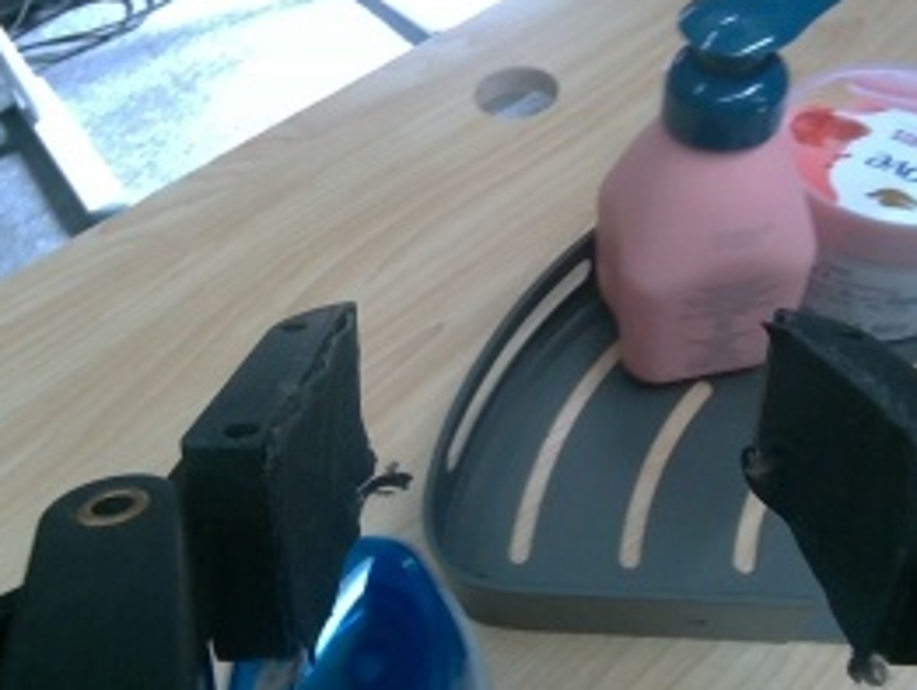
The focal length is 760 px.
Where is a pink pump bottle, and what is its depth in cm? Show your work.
Location: (708, 246)
Edges: (612, 170), (800, 188)
Apparent size = sqrt((800 - 612)^2 + (188 - 170)^2) = 189 px
Physical size: about 6.3 cm
Depth = focal length * physical size / apparent size = 760 * 6.3 / 189 = 25.3 cm
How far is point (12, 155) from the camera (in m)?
1.492
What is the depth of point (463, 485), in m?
0.295
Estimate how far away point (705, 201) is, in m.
0.244
